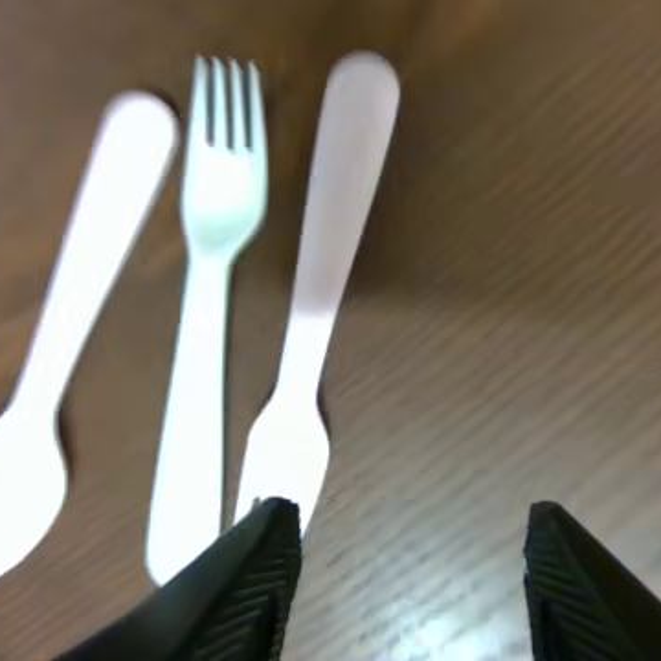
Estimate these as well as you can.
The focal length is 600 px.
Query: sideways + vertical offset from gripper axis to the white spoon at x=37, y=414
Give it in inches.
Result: 4.7 inches left, 1.3 inches down
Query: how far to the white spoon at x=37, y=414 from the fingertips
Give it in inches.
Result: 6.1 inches
